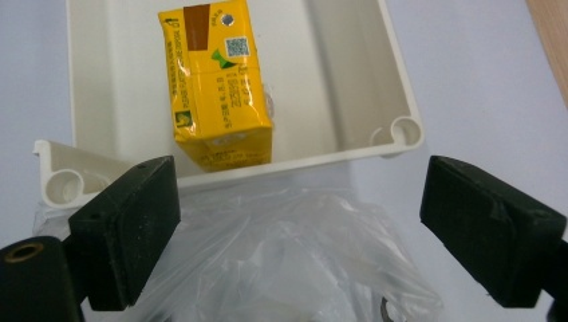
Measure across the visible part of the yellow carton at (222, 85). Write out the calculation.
Real span ≈ 3.7 cm
Edges: (171, 93), (261, 80)
Span in pixels = √((261 - 171)² + (93 - 80)²) = 91 px
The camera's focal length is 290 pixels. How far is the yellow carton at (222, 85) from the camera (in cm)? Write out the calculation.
Depth = focal length × real span / span in pixels = 290 × 3.7 / 91 = 11.8 cm
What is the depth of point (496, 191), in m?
0.069
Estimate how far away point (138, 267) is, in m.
0.072
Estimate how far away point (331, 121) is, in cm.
23.5
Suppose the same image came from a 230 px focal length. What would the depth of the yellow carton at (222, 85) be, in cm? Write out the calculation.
Depth = focal length × real span / span in pixels = 230 × 3.7 / 91 = 9.4 cm
